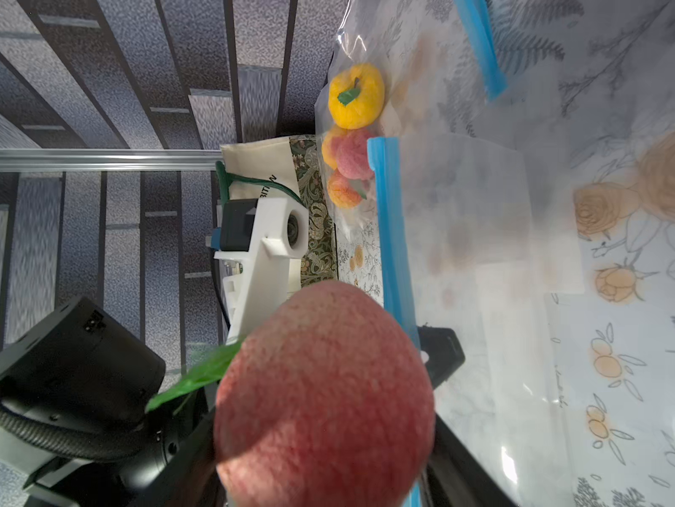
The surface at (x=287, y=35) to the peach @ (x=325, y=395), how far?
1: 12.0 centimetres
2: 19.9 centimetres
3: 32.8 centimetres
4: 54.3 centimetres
4
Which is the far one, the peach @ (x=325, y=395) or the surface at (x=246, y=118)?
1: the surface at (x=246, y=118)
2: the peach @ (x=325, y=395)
1
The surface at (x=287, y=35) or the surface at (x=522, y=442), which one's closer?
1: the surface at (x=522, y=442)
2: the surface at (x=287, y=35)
1
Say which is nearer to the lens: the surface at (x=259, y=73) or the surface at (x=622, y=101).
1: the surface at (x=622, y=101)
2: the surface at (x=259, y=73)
1
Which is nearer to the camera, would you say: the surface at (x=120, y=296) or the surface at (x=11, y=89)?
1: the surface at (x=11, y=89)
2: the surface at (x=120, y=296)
1
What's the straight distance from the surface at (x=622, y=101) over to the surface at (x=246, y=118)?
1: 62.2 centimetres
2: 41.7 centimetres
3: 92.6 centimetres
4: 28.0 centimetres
1
